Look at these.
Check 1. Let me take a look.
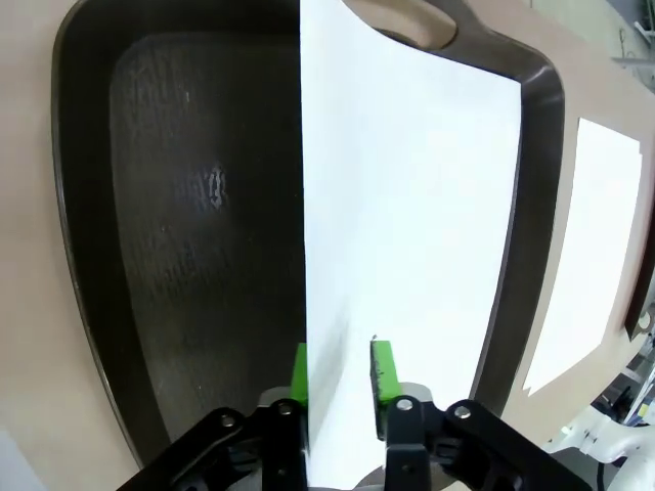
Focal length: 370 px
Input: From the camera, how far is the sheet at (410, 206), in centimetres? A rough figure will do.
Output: About 20 centimeters
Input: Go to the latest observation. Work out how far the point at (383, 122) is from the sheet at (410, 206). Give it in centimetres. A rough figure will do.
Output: About 5 centimeters
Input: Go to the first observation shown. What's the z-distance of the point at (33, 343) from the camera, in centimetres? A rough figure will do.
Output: About 13 centimeters
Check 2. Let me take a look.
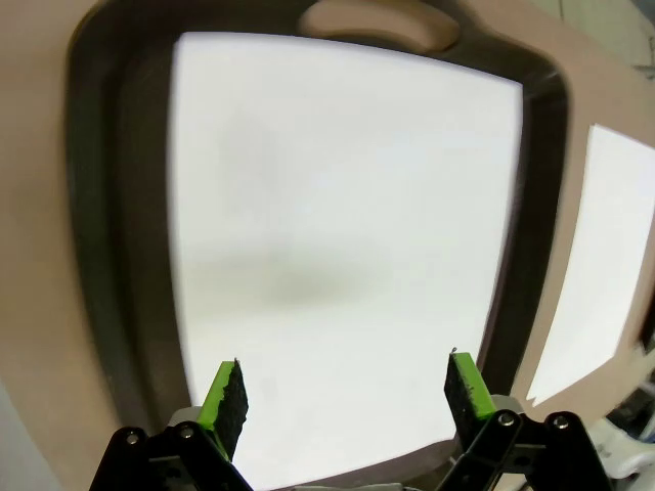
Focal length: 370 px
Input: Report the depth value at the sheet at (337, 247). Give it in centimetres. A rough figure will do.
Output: About 20 centimeters
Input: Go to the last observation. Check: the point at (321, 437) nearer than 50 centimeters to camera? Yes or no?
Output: Yes
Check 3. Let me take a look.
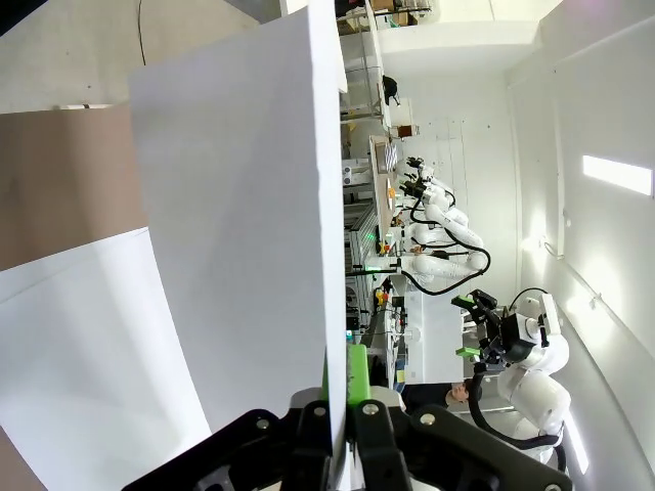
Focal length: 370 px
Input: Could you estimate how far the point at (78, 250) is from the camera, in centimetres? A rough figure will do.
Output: About 21 centimeters
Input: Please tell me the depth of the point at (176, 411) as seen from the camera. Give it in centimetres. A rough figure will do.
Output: About 29 centimeters
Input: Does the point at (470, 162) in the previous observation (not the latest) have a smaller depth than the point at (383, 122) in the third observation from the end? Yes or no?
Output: No
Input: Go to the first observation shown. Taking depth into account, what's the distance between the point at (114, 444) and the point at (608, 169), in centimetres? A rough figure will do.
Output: About 51 centimeters
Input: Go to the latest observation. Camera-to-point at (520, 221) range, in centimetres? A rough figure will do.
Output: About 420 centimeters
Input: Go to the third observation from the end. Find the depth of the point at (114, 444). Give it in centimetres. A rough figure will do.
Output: About 17 centimeters
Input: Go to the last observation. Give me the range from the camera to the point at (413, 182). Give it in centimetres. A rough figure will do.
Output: About 212 centimeters
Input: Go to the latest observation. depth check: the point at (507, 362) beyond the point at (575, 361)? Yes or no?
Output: No
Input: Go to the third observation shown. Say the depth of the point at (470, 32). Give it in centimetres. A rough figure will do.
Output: About 294 centimeters
